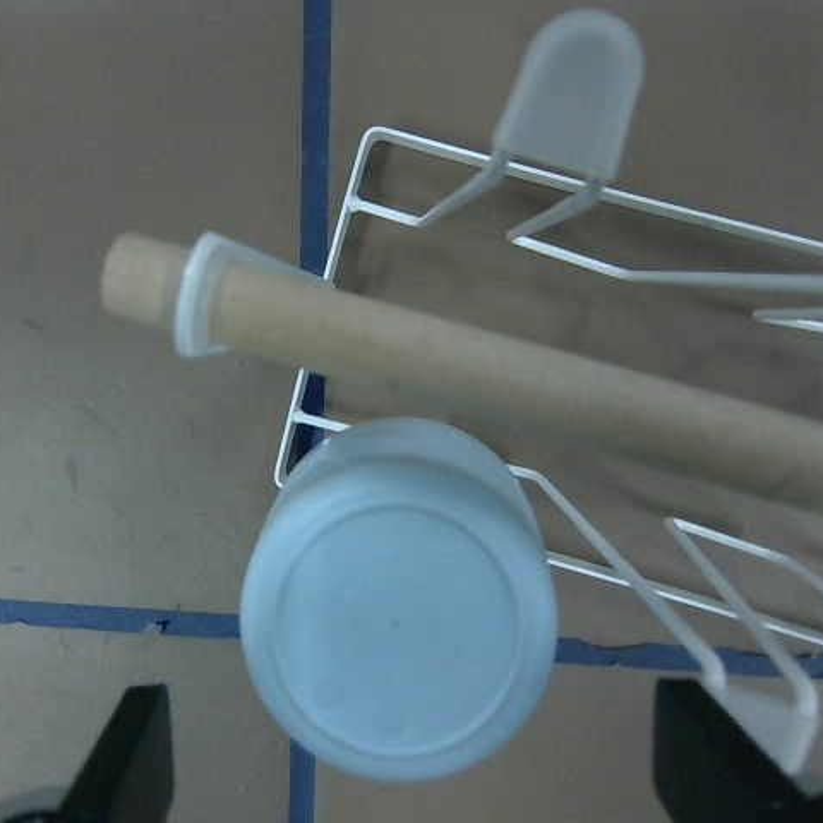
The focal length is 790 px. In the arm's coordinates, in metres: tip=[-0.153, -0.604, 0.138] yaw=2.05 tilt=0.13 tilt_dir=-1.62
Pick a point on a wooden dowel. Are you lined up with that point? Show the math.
Wooden dowel: pixel (739, 444)
Where the gripper would land: (408, 704)
Gap right in the picture ≈ 0.051 m
Gap up in the picture ≈ 0.055 m
Picture right, in the arm's axes = (cos(yaw), sin(yaw)) = (cos(2.05), sin(2.05)) = (-0.461, 0.887)
Picture up, in the arm's axes = (-sin(yaw), cos(yaw)) = (-0.887, -0.461)
Move = gap right × picture right + gap up × picture up = 0.051 × (-0.461, 0.887) + 0.055 × (-0.887, -0.461) = (-0.072, 0.020) m
Goal = tip + move = (-0.153, -0.604) + (-0.072, 0.020) = (-0.225, -0.584) m
Length of the move = √((-0.072)² + 0.020²) = 0.075 m
Lined up (within 0.02 m)? 0.075 ≥ 0.02, so no
